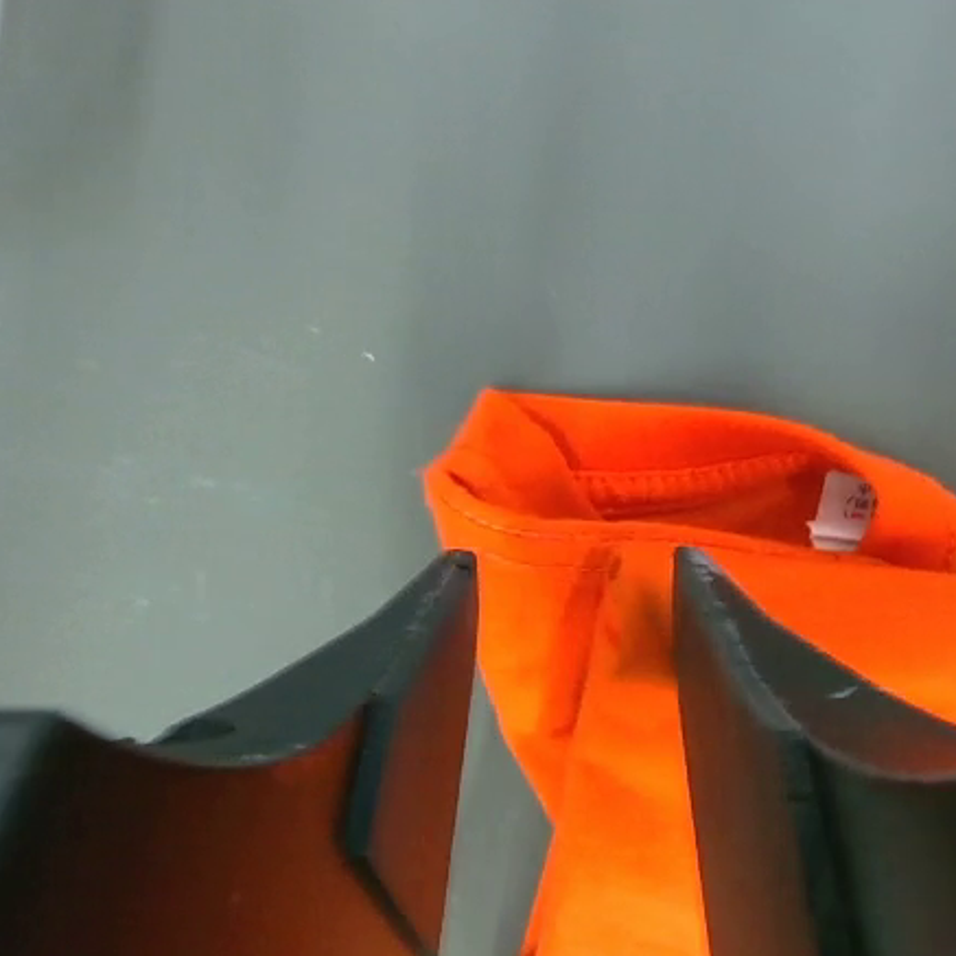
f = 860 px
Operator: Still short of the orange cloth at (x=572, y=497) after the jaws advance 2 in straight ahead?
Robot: No.
